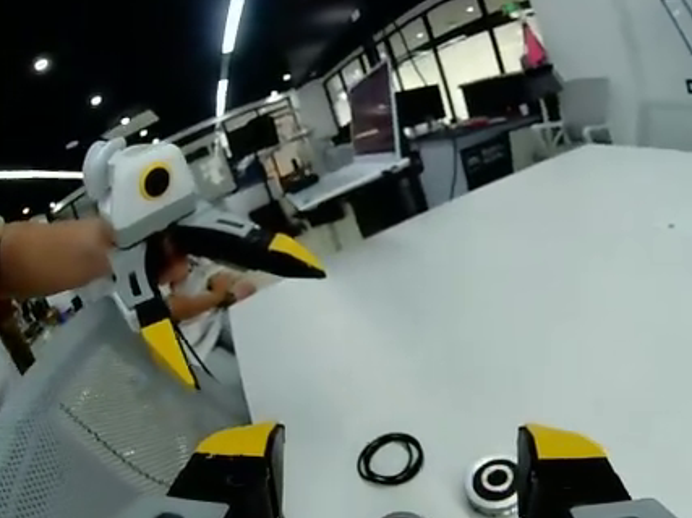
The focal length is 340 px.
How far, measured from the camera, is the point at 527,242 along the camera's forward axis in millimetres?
456

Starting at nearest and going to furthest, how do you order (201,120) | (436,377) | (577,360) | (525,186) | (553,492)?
(553,492), (577,360), (436,377), (525,186), (201,120)

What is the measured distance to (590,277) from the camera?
12.70 inches

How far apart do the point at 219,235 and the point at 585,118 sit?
2472 mm

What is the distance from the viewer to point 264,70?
401.7 centimetres

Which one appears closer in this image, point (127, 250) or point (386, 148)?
point (127, 250)

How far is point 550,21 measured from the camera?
169.4 cm

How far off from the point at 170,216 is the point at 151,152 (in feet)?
0.176

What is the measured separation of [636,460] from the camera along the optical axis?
0.434ft

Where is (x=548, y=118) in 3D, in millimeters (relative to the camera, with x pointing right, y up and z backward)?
(1446, 1048, -2042)

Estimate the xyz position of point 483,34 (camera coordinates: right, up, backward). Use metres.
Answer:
(1.327, 2.347, -2.785)

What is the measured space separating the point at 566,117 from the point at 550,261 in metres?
2.234

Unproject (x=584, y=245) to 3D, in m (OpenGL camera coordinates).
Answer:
(0.323, 0.019, -0.388)

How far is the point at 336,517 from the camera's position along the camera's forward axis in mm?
191

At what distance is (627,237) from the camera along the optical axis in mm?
362

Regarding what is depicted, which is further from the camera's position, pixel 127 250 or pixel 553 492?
pixel 127 250

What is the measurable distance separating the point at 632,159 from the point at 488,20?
9.771 feet

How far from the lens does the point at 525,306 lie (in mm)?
328

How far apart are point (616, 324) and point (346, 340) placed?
294 millimetres

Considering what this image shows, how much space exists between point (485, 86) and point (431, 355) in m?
3.302

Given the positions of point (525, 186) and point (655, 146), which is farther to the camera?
point (655, 146)

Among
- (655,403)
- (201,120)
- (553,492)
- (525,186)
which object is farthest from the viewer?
(201,120)

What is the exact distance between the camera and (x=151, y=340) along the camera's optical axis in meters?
0.188
